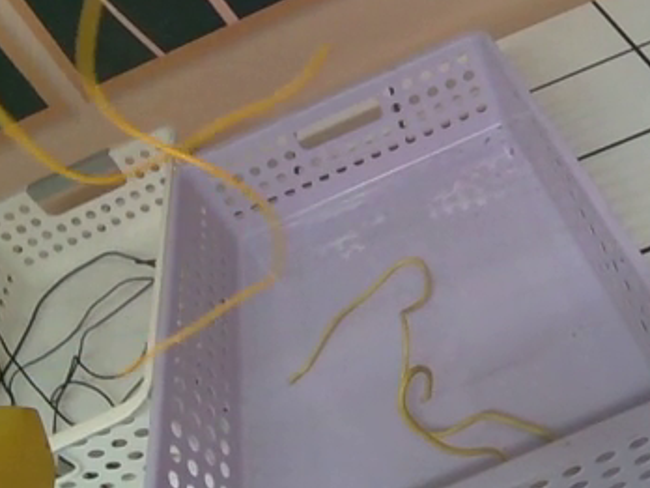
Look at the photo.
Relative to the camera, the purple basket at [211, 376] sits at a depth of 467 mm.
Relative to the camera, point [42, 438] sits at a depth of 99 mm.
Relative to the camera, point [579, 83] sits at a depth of 558 mm.
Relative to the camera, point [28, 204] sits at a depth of 652 mm.
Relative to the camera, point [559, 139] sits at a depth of 403 mm.
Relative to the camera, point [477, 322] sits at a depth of 444 mm.
